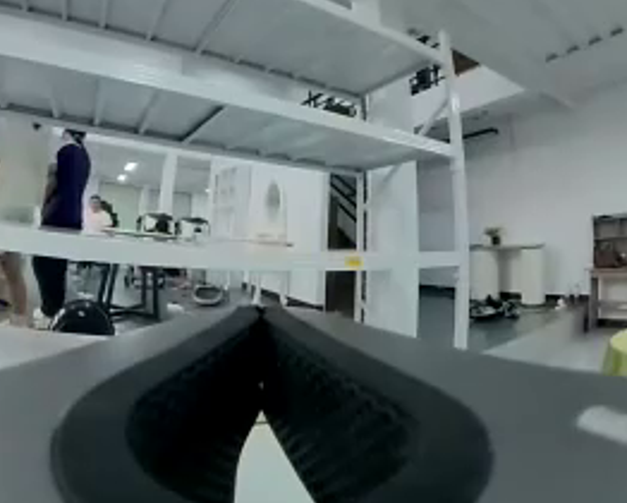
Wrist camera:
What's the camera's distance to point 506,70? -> 9.9 ft
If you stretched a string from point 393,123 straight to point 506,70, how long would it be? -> 6.9 ft
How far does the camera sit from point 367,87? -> 5.6 ft
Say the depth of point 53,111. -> 3.1 ft
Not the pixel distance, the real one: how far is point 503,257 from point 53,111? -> 17.7 ft
